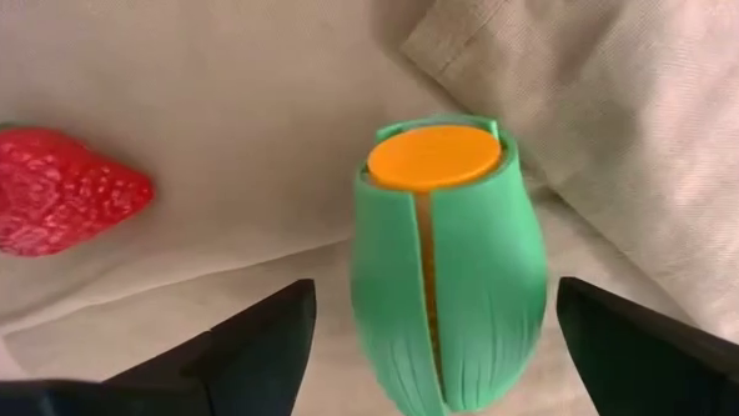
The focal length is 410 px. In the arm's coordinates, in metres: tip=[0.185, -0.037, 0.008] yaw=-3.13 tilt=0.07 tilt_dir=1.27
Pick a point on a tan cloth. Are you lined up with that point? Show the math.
Tan cloth: pixel (638, 89)
Spot straight below the gripper: (442, 293)
Gap right in the image ≈ 0.052 m
Gap up in the image ≈ 0.051 m
Image right, in the arm's axes = (cos(yaw), sin(yaw)) = (cos(-3.13), sin(-3.13)) = (-1.000, -0.012)
Image up, in the arm's axes = (-sin(yaw), cos(yaw)) = (0.012, -1.000)
Move = gap right × image right + gap up × image up = 0.052 × (-1.000, -0.012) + 0.051 × (0.012, -1.000) = (-0.051, -0.052) m
Target = tip + move = (0.185, -0.037) + (-0.051, -0.052) = (0.134, -0.089) m
Length of the move = √((-0.051)² + (-0.052)²) = 0.073 m
Lined up (within 0.02 m)? 0.073 ≥ 0.02, so no
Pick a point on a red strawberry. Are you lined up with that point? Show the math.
Red strawberry: pixel (69, 193)
Spot straight below the gripper: (442, 293)
Gap right in the image ≈ -0.091 m
Gap up in the image ≈ 0.029 m
Image right, in the arm's axes = (cos(yaw), sin(yaw)) = (cos(-3.13), sin(-3.13)) = (-1.000, -0.012)
Image up, in the arm's axes = (-sin(yaw), cos(yaw)) = (0.012, -1.000)
Move = gap right × image right + gap up × image up = -0.091 × (-1.000, -0.012) + 0.029 × (0.012, -1.000) = (0.091, -0.028) m
Target = tip + move = (0.185, -0.037) + (0.091, -0.028) = (0.276, -0.065) m
Length of the move = √(0.091² + (-0.028)²) = 0.095 m
Lined up (within 0.02 m)? 0.095 ≥ 0.02, so no
